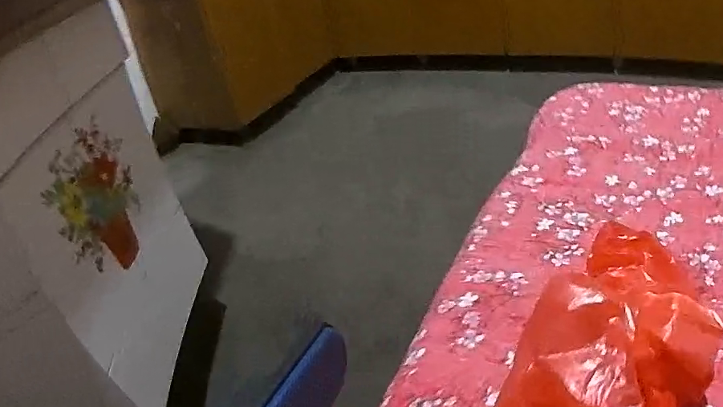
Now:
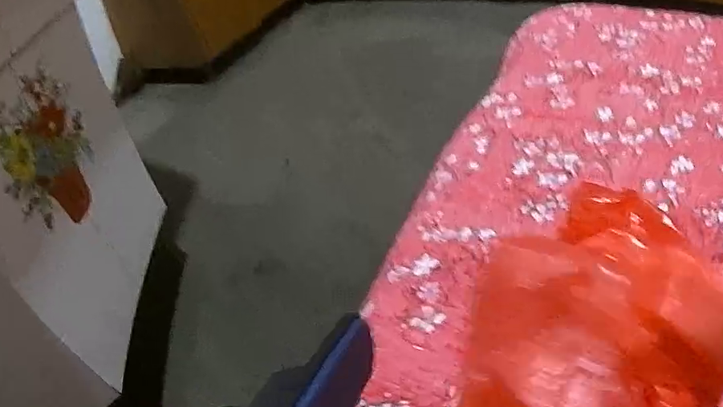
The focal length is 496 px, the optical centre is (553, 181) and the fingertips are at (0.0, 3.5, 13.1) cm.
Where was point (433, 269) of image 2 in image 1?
[474, 302]
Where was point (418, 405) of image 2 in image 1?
[463, 400]
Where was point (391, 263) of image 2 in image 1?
[440, 299]
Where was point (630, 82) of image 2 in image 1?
[633, 152]
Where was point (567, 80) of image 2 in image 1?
[581, 152]
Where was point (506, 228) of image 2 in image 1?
[532, 270]
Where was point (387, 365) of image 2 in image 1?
[437, 372]
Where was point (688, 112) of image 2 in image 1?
[681, 176]
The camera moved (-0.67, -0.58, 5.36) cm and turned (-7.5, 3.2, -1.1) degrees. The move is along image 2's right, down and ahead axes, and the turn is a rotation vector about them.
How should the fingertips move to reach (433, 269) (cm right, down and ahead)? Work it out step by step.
In image 1: (474, 302)
Lens distortion: too large to triangulate
Depth by eye: about 17.7 cm
Right of the camera = (x - centre x) * depth / focal length = (433 - 553) * 17.7 / 496 = -4.3 cm
Down from the camera = (y - centre y) * depth / focal length = (269 - 181) * 17.7 / 496 = 3.1 cm
Offset = (right, down, depth) - fingertips = (-4.3, 3.1, 17.7) - (0.0, 3.5, 13.1) = (-4.3, -0.4, 4.6) cm
Between the fingers? no
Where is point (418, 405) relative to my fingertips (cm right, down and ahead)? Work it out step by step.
In image 1: (463, 400)
Lens distortion: noticeable, but triangulation still works here
With the camera's turn undone = (463, 400) rotated by (7.5, -3.2, 1.1) degrees = (436, 326)
Shift in y = 326 - 405 = -79 px
Pixels from centre = 326 - 181 = 145 px
Depth = (focal length * move down - pixels from centre * move ahead) / shift = (496 * (-0.58) - 145 * 5.36) / (-79) = (-287.68 - 777.2) / (-79) = -1064.88 / (-79) = 13.5 cm
Right of the camera: about -4.1 cm
Down from the camera: about 6.8 cm
Offset = (right, down, depth) - fingertips = (-4.1, 6.8, 13.5) - (0.0, 3.5, 13.1) = (-4.1, 3.3, 0.4) cm
Between the fingers? no
